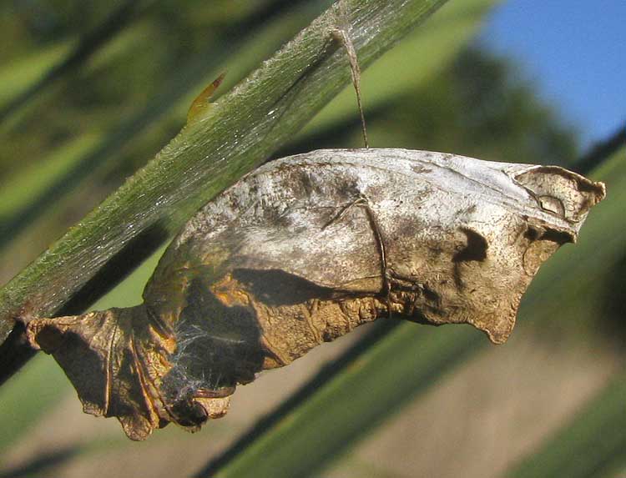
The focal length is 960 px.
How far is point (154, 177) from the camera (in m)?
0.05
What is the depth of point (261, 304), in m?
0.05
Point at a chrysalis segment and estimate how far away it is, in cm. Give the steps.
Pixel: (315, 274)
Opposite edges: (61, 362), (599, 183)
Size in pixels = √((599 - 61)² + (362 - 183)²) = 567 px
Real size ≈ 2.9 cm
Depth = focal length × real size / size in pixels = 960 × 2.9 / 567 = 4.9 cm
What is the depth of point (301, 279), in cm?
4.7
